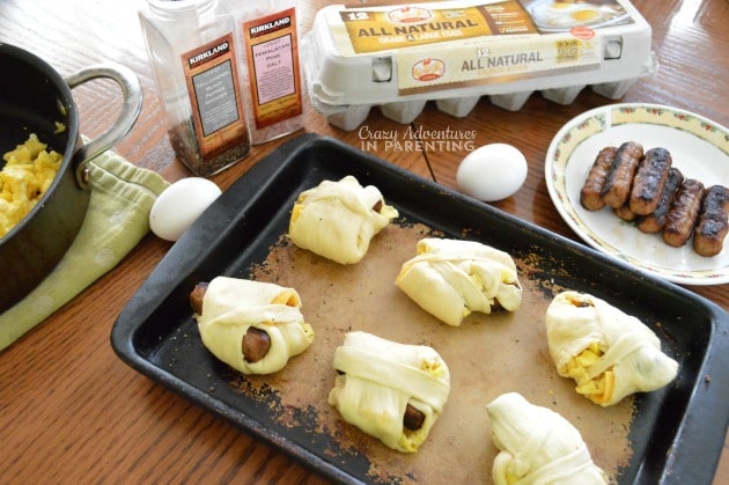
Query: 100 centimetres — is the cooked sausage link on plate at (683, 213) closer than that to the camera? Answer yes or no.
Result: Yes
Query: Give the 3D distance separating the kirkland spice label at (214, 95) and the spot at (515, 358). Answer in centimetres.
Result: 29.0 centimetres
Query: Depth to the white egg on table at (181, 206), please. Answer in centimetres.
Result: 63.6 centimetres
